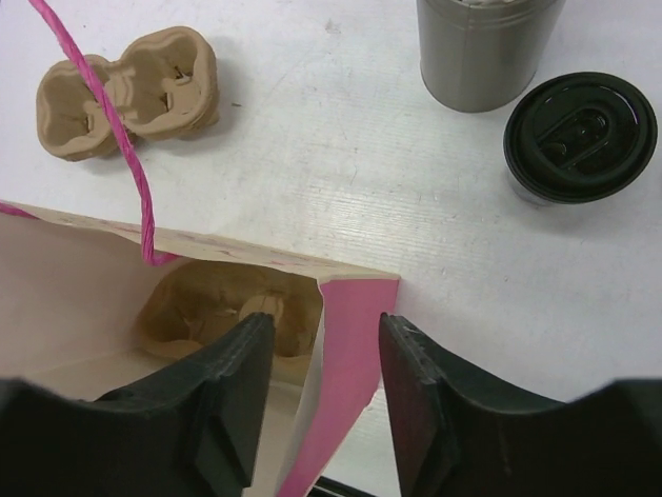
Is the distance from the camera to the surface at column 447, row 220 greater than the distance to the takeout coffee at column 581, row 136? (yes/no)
Yes
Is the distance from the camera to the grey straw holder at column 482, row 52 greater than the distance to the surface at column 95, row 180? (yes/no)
No
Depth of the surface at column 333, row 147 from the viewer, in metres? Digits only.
0.419
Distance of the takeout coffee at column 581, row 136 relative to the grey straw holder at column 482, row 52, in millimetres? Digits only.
87
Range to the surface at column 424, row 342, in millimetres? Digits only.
105
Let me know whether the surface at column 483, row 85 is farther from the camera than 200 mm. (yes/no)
Yes
